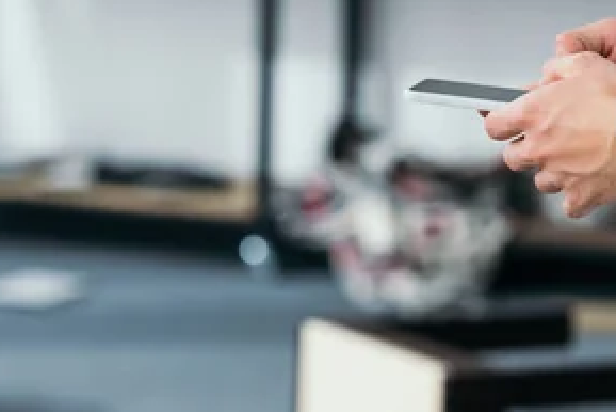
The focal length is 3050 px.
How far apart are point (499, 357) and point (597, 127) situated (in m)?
3.48

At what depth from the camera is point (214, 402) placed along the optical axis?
454 centimetres

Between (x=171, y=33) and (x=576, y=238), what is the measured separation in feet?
4.15

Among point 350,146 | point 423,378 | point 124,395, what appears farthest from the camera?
point 350,146

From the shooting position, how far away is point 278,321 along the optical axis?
5.32 m

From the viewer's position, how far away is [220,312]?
17.7 ft

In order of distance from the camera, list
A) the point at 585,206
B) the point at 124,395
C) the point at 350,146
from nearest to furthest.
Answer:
1. the point at 585,206
2. the point at 124,395
3. the point at 350,146

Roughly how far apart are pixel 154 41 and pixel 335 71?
45 centimetres

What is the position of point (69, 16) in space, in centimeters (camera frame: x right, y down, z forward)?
(-51, -41, 655)

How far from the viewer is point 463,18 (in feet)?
20.1

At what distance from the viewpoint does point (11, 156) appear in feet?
21.8

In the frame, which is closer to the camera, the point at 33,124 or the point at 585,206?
the point at 585,206

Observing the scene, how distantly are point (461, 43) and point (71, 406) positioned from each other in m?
1.90

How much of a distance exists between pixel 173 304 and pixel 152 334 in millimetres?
341

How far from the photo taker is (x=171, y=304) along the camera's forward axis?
5.47 meters

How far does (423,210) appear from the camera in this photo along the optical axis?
486 cm

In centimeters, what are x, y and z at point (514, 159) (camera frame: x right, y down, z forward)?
(10, -2, 142)

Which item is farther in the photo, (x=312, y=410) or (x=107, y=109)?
(x=107, y=109)

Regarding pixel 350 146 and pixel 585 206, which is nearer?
pixel 585 206

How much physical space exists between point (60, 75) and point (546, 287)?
132cm

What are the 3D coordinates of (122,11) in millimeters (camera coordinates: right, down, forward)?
(-395, -413, 6492)

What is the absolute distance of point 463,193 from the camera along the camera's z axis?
202 inches

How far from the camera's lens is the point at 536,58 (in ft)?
19.9
